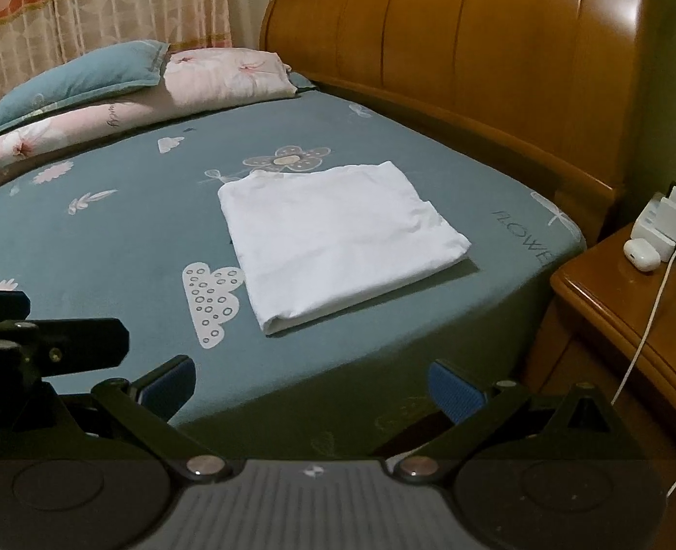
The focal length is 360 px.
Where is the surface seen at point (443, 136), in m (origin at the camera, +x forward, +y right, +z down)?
(0.687, 0.219, -0.283)

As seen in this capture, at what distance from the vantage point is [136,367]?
29.2 centimetres

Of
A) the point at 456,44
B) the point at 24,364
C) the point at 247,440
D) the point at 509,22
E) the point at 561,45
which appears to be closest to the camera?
the point at 24,364

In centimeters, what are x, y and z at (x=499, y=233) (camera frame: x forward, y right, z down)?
(43.9, 21.0, -5.4)

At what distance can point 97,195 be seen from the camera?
59.1 cm

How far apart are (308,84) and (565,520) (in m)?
1.317

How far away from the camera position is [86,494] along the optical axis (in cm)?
3.7

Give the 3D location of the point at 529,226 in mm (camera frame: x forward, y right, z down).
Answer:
(452, 266, -67)

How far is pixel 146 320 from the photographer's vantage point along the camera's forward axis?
34.0cm

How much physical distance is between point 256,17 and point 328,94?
66.07 inches

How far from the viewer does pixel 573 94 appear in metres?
0.410

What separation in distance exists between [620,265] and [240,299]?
456 mm

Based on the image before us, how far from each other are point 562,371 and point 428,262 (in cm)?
23.9

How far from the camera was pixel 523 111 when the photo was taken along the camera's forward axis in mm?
502

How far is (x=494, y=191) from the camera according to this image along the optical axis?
52.6cm

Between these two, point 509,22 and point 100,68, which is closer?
point 509,22

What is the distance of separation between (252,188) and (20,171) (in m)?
0.955

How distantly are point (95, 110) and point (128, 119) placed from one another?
0.118 metres

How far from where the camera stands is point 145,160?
2.337ft

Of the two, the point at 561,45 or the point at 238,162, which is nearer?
the point at 561,45

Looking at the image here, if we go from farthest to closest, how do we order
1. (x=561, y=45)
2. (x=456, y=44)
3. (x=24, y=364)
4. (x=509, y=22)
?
(x=456, y=44), (x=509, y=22), (x=561, y=45), (x=24, y=364)

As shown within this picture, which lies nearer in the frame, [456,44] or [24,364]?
[24,364]

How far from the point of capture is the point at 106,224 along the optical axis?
1.636 feet
